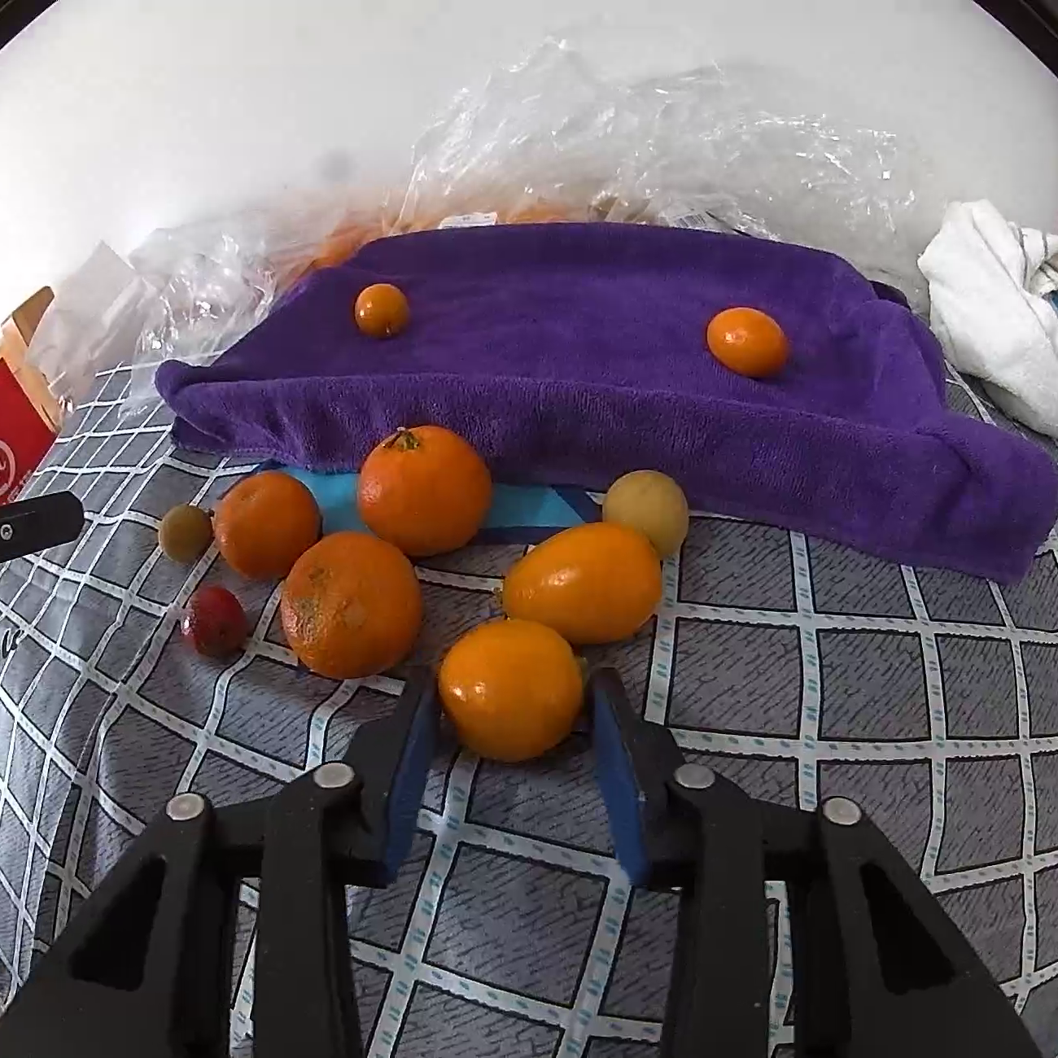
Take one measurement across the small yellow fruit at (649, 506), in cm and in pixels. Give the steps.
Physical size ≈ 2.5 cm
Edge pixels: (613, 483), (686, 531)
Apparent size = sqrt((686 - 613)^2 + (531 - 483)^2) = 87 px
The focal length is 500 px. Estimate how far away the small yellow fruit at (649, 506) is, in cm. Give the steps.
Depth = focal length * physical size / apparent size = 500 * 2.5 / 87 = 14.4 cm
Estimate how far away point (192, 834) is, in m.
0.054
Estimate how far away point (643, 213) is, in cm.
28.2
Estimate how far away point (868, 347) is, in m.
0.180
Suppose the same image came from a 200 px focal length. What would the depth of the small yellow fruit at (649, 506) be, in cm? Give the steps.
Depth = focal length * physical size / apparent size = 200 * 2.5 / 87 = 5.7 cm
